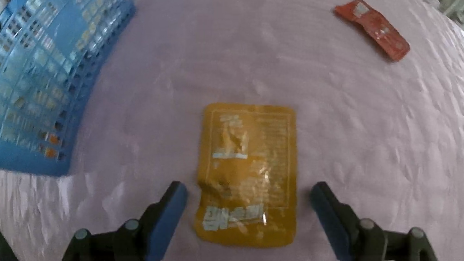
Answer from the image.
If the robot picked up the flat orange packet at (x=248, y=174), which horizontal direction would it need to carry it to reach the pink quilted cloth at (x=344, y=123)?
Right.
Along the horizontal axis of the image, is the red packet at (x=373, y=28) left or right of the flat orange packet at (x=248, y=174)?
Right.
in the photo, does the flat orange packet at (x=248, y=174) have to go down or up to get to the red packet at (x=373, y=28)?
Up.
Hey, can you tell me if the flat orange packet at (x=248, y=174) is wider than 10 cm?
No.
